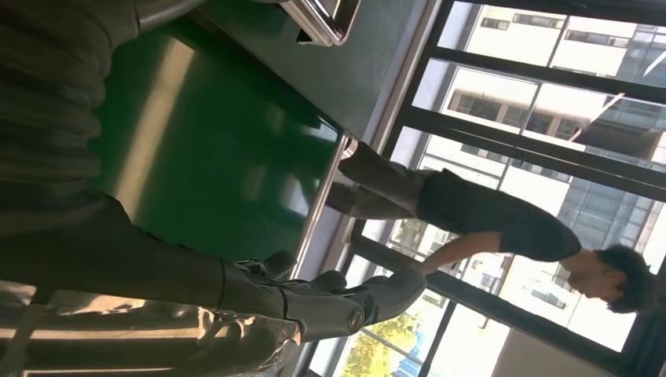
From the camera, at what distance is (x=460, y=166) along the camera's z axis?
2617 mm

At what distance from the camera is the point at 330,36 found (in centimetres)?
36.9

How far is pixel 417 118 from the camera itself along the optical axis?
2.668 m
